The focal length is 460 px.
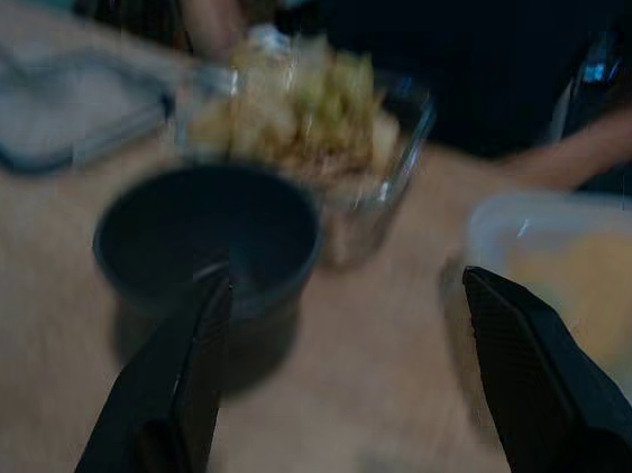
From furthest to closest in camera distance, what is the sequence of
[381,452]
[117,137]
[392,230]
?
[117,137] > [392,230] > [381,452]

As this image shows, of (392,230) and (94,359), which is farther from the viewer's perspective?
(392,230)

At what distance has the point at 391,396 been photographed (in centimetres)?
20.9

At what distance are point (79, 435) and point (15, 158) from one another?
0.208 meters

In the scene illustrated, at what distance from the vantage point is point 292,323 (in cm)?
23.4

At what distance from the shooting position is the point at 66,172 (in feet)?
0.997

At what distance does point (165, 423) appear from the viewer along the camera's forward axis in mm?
63

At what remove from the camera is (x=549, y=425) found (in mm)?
71

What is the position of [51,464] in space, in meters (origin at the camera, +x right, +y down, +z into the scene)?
(-0.106, 0.091, 0.179)

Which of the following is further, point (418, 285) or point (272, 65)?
point (272, 65)

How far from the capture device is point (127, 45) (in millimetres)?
438

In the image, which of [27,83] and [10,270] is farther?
[27,83]

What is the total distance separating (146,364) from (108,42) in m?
0.466

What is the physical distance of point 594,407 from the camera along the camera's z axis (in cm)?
6.6

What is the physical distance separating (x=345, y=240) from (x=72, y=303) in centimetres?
15.0

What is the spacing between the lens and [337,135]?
288 millimetres

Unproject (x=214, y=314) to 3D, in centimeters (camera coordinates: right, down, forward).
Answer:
(-2.0, 1.5, 8.8)

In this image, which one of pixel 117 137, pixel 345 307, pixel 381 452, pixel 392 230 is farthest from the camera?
pixel 117 137

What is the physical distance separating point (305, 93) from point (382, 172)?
0.069 m

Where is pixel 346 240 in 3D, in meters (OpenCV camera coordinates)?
(0.017, 0.002, 0.262)

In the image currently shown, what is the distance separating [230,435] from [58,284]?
0.418 ft

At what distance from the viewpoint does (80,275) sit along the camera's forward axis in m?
0.245

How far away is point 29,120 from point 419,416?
0.339m
